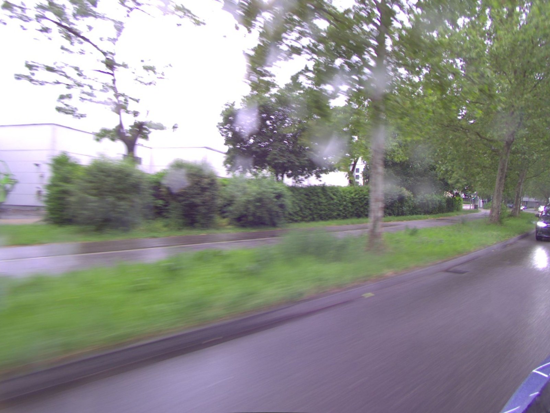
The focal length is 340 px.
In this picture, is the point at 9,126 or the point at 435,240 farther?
the point at 9,126

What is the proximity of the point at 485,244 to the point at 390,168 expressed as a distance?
27.0 metres

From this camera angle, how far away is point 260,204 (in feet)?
51.2

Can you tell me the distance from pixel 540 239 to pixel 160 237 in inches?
631

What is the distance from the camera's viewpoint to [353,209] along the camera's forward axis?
25618mm

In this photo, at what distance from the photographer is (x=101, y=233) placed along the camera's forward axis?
37.9 feet

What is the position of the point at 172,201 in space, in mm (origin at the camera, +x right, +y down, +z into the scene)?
(-3942, -184, 13105)

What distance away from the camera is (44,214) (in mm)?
13072

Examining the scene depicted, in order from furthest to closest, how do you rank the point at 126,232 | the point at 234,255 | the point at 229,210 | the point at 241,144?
1. the point at 241,144
2. the point at 229,210
3. the point at 126,232
4. the point at 234,255

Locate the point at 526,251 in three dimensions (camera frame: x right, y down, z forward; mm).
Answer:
(8083, 1399, 11113)

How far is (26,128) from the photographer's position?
23.6 meters

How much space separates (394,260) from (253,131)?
15201 millimetres

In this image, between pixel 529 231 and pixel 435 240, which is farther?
pixel 529 231

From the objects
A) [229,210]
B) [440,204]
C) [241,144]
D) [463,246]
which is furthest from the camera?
[440,204]

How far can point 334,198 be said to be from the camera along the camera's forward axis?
24193 mm

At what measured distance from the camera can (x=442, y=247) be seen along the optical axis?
1039cm

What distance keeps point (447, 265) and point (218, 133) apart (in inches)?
724

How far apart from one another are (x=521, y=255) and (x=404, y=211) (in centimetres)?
2308

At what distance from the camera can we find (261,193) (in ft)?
50.0

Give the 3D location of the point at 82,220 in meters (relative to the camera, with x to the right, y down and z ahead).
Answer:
(-6.51, 0.44, 11.46)

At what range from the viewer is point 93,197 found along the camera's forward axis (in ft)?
35.9

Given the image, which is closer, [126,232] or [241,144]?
[126,232]

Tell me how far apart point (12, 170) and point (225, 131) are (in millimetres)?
15646
